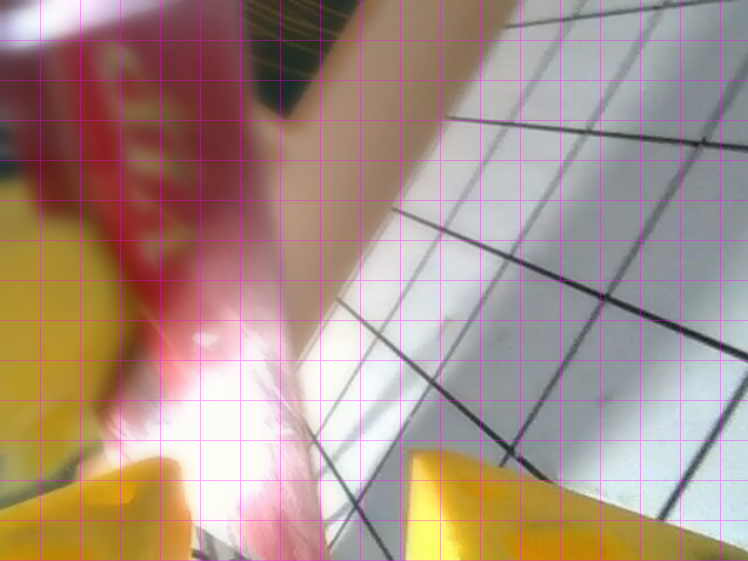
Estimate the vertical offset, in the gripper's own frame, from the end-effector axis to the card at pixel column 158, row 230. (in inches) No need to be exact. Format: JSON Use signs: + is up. {"up_in": 1}
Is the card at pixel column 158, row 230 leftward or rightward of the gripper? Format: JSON {"result": "left"}
